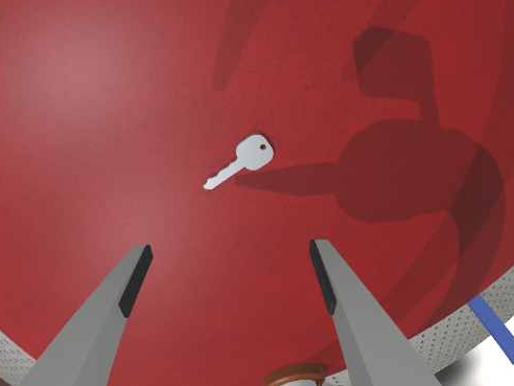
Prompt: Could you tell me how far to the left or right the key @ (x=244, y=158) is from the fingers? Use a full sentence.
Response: Relative to the jaws, the side-to-side position of the key @ (x=244, y=158) is 0.007 m right.

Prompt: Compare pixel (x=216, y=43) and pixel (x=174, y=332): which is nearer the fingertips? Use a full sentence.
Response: Considering pixel (x=216, y=43) and pixel (x=174, y=332), the one nearest the gripper tips turns out to be pixel (x=216, y=43).

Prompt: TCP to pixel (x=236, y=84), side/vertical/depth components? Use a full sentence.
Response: The fingertips will meet pixel (x=236, y=84) after a gripper-frame move of 0.002 m right, 0.062 m up and 0.079 m forward.

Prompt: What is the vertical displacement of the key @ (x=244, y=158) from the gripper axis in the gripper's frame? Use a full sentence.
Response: In the gripper frame, the key @ (x=244, y=158)'s up/down displacement from the approach line is 0.014 m up.

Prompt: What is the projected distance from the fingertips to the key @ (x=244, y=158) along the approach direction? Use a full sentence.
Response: The gripper's remaining advance to be level with the key @ (x=244, y=158) is 0.077 m.

